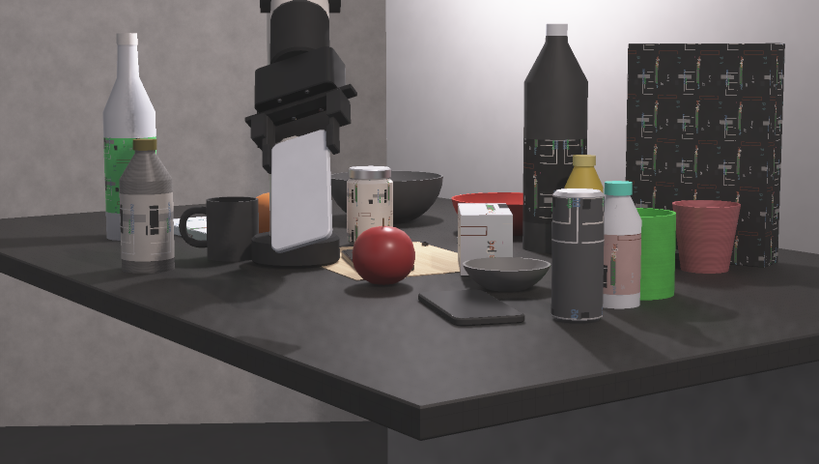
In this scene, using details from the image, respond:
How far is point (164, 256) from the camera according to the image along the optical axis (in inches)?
68.39

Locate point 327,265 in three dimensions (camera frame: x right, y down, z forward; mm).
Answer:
(-105, 43, 1777)

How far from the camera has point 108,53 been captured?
400.5 cm

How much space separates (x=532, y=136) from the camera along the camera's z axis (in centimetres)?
188.2

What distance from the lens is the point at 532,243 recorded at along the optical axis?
1900 millimetres

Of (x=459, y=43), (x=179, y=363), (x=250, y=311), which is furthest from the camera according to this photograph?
(x=179, y=363)

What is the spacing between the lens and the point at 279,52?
154.1 centimetres

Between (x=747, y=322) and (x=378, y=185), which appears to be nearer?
(x=747, y=322)

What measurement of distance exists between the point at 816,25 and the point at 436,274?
0.62m

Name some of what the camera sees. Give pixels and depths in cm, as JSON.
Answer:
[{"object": "phone", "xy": [300, 192], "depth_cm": 145.9}, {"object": "mug", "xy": [225, 227], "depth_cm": 181.6}]

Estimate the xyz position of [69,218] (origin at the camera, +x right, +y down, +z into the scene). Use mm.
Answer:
(-562, -22, 2276)

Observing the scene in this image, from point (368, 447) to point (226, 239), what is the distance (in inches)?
86.08

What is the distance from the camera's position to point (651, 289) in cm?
153.7

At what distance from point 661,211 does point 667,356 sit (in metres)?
0.36

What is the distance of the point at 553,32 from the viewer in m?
1.88

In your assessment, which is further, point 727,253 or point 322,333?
point 727,253

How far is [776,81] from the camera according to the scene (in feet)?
5.73

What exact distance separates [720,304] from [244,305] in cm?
52.2
